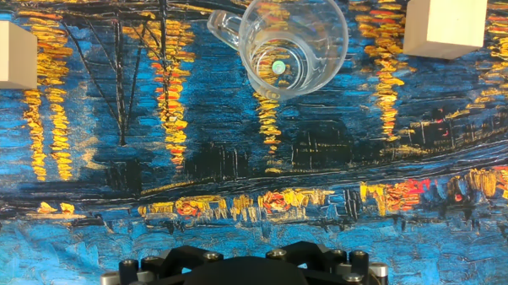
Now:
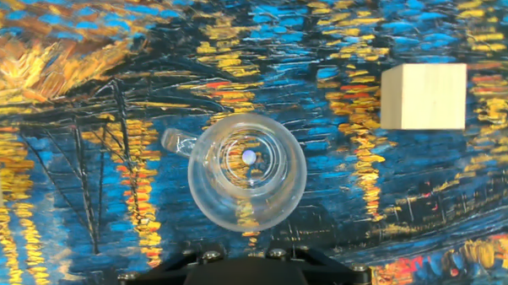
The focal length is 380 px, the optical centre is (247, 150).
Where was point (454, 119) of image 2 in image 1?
[474, 37]
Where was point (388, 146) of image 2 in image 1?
[408, 71]
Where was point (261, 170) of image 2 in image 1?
[288, 82]
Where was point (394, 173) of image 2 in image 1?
[411, 97]
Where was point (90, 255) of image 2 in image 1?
[116, 146]
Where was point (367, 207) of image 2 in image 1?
[383, 127]
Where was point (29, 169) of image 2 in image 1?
[66, 57]
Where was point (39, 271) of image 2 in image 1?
[62, 156]
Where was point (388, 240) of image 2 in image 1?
[400, 160]
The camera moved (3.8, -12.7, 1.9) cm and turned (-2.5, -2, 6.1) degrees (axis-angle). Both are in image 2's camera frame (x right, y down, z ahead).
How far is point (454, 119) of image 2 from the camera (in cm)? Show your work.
Match in image 1: (474, 37)
Lens distortion: small
Without the rotation = (474, 37) rotated by (2.5, 2, -6.1) degrees = (481, -9)
Disparity in y = -9 - 119 = -128 px
Pixels from centre = -9 - 150 = -159 px
Depth = (focal length * move down - pixels from centre * move ahead) / disparity = (380 * (-12.7) - (-159) * 1.9) / (-128) = (-4826 - (-302.1)) / (-128) = -4523.9 / (-128) = 35.3 cm
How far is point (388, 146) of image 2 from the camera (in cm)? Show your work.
Match in image 1: (408, 71)
Lens distortion: small
Without the rotation = (408, 71) rotated by (2.5, 2, -6.1) degrees = (415, 34)
Disparity in y = 34 - 146 = -112 px
Pixels from centre = 34 - 150 = -116 px
Depth = (focal length * move down - pixels from centre * move ahead) / disparity = (380 * (-12.7) - (-116) * 1.9) / (-112) = (-4826 - (-220.4)) / (-112) = -4605.6 / (-112) = 41.1 cm
